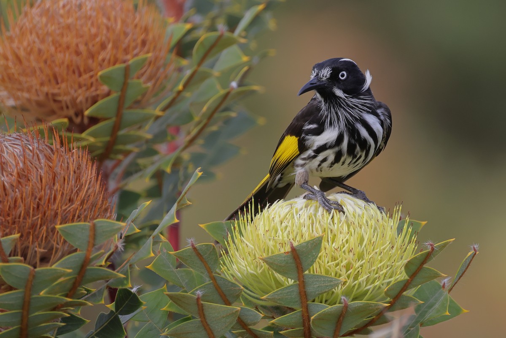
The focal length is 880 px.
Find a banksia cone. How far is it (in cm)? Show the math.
Position in the image: (340, 253)
Edges: (226, 245), (414, 249)
Span in the image = √((414 − 226)² + (249 − 245)²) = 188 px
Physical span ≈ 8.7 cm
Depth = focal length × physical span / span in the image = 880 × 8.7 / 188 = 40.7 cm
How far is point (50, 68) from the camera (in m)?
0.457
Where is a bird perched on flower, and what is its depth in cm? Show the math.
Position in the image: (327, 137)
Edges: (230, 219), (371, 76)
Span in the image = √((371 − 230)² + (219 − 76)²) = 201 px
Physical span ≈ 13.2 cm
Depth = focal length × physical span / span in the image = 880 × 13.2 / 201 = 57.8 cm
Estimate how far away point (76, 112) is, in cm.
47.7
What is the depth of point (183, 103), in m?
0.500
